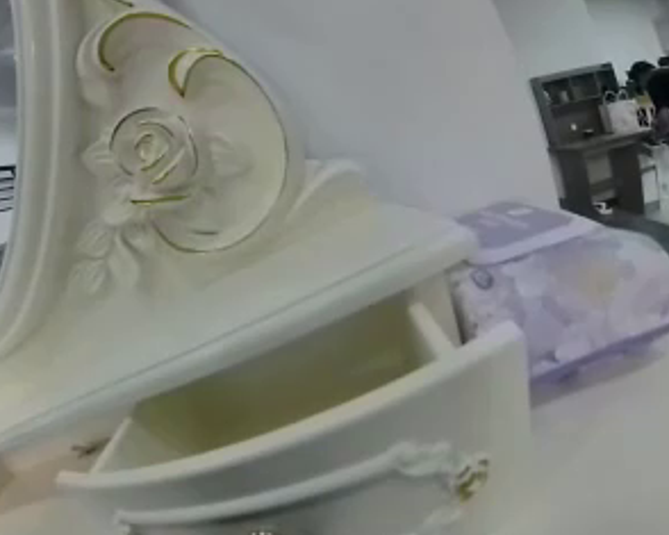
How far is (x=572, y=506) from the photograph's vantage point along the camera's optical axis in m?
0.100

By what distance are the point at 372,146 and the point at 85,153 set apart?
0.208 meters

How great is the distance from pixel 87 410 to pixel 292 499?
0.118 meters

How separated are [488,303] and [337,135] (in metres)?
0.164

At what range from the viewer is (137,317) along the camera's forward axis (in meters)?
0.256

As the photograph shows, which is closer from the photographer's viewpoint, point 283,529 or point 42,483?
point 283,529

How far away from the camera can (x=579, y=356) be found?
0.135 metres

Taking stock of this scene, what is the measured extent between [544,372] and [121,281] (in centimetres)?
28.6

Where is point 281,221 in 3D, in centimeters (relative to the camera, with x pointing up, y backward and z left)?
(3.2, -24.2, 3.6)

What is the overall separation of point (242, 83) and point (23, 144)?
167 millimetres

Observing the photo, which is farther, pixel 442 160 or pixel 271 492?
pixel 442 160

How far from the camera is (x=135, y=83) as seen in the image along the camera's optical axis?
0.215 m

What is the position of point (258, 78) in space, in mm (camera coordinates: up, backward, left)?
(122, -217, 43)

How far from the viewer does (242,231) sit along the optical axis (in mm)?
241

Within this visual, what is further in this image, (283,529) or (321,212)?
(321,212)

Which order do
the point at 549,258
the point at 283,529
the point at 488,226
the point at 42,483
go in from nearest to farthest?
the point at 283,529, the point at 549,258, the point at 488,226, the point at 42,483

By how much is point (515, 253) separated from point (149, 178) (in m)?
0.213

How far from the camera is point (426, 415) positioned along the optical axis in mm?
94

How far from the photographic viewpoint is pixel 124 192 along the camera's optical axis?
230mm

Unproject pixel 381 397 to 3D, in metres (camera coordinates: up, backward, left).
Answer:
(-0.036, -0.093, -0.014)

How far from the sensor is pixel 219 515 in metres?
0.085

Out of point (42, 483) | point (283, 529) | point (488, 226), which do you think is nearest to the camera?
point (283, 529)

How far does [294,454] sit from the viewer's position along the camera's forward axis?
0.287 feet
